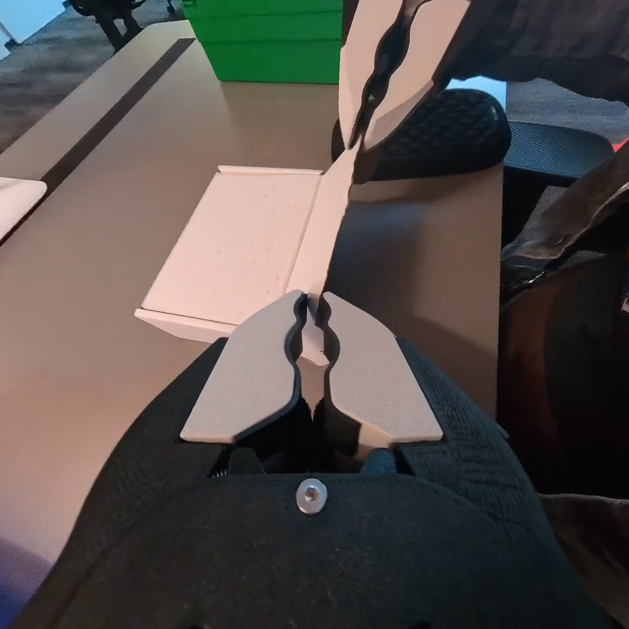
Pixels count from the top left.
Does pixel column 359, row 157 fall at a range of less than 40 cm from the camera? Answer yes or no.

Yes

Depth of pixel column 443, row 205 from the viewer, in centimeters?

25.8 cm, roughly.

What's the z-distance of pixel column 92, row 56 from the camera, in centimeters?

Depth: 260.9 cm.

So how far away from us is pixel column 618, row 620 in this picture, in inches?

It's about 5.2 in away.

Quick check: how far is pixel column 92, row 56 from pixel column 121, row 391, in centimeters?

Roughly 407.9 cm in a straight line.

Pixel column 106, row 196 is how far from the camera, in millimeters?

350 mm or so.

